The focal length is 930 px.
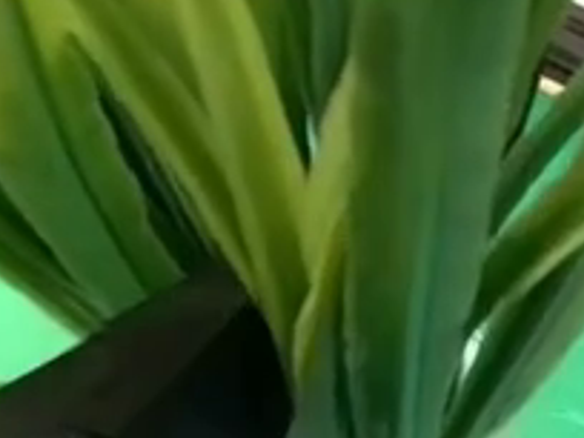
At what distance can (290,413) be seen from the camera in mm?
95

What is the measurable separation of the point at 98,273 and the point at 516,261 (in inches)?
1.64

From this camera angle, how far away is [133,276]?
0.323ft

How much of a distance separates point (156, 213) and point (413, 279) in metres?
0.03

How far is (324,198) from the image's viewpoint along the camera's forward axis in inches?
3.44

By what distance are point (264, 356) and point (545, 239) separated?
2.8 centimetres

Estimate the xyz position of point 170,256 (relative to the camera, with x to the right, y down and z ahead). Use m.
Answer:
(-0.012, 0.004, 0.100)

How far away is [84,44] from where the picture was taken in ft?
0.30

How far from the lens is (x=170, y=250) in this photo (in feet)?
0.33

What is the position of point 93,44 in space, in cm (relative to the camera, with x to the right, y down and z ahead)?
(-1.8, -1.7, 9.0)

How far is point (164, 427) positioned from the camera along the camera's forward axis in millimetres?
69

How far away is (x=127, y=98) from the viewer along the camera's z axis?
93mm

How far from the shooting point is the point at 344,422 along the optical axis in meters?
0.10

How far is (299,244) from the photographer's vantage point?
0.09 meters

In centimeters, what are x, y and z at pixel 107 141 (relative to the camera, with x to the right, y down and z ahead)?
(-1.8, -0.8, 9.5)
